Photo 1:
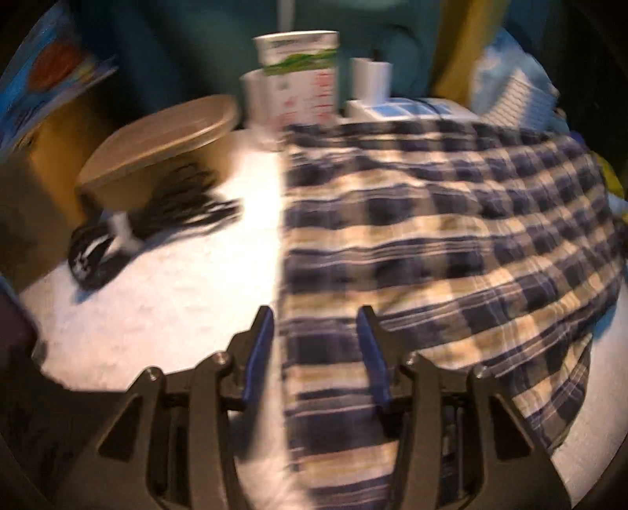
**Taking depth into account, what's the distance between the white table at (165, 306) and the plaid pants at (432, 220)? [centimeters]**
17.8cm

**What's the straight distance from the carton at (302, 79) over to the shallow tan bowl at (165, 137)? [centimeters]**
14.8cm

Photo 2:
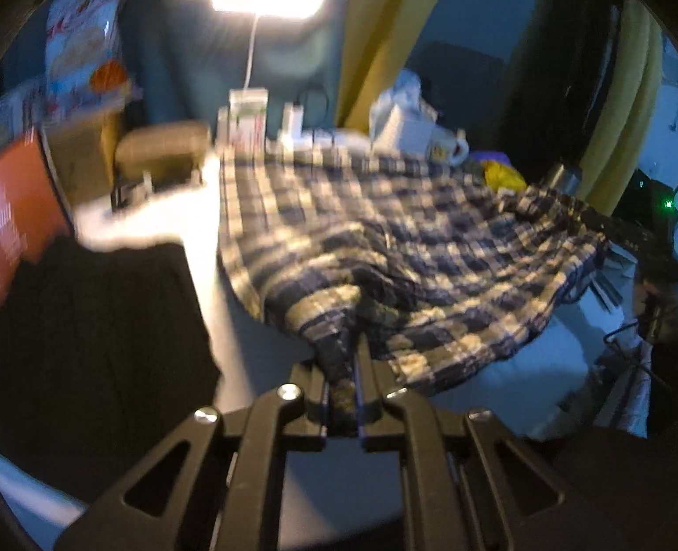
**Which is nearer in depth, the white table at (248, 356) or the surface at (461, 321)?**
the surface at (461, 321)

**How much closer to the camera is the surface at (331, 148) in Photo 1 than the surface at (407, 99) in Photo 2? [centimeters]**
21.1cm

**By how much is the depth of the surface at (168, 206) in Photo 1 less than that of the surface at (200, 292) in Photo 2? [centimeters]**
7.6cm

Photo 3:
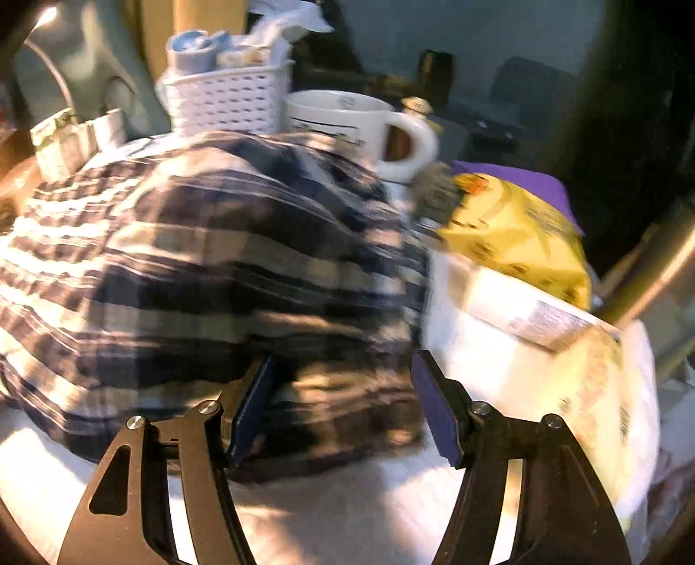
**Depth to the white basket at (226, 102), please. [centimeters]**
15.6cm

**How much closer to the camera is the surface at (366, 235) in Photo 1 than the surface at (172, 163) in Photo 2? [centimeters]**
17.2cm

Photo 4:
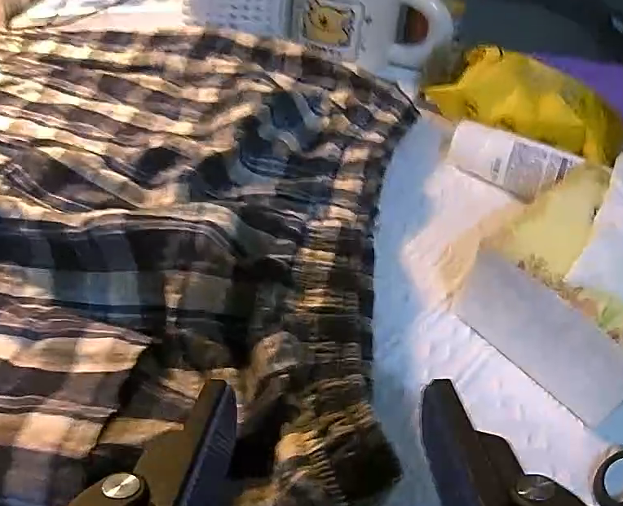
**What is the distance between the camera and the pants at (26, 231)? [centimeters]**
20.7cm

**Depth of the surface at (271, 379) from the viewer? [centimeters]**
16.2cm

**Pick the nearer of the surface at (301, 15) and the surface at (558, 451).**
the surface at (558, 451)

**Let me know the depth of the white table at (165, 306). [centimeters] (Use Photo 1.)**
12.5cm

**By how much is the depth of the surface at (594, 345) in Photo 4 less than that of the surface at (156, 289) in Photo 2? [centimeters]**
2.7cm

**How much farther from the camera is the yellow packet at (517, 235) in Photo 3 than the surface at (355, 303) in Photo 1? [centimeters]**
2.4cm

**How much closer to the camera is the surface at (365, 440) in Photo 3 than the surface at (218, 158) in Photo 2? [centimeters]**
30.3cm

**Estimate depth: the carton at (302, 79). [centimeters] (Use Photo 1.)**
17.6cm

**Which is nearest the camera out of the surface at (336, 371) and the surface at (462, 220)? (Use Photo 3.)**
the surface at (336, 371)

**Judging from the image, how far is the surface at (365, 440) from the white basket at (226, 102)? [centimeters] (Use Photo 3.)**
23.4cm

